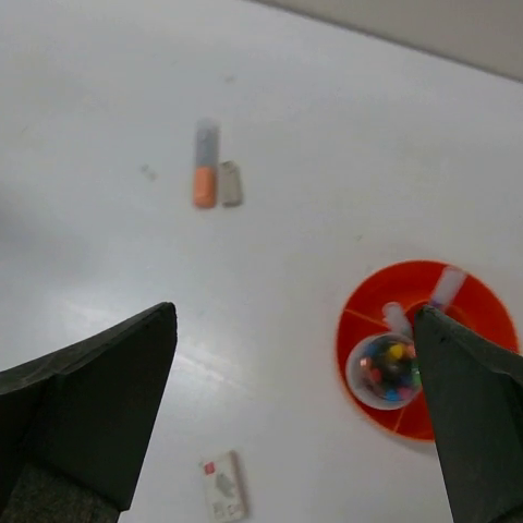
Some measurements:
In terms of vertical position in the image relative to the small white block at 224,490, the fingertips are further up.
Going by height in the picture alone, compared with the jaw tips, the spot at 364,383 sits lower.
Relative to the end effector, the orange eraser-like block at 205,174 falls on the left.
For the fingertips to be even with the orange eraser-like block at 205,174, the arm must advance 31 centimetres.
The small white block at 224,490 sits 30 centimetres from the gripper's fingertips.
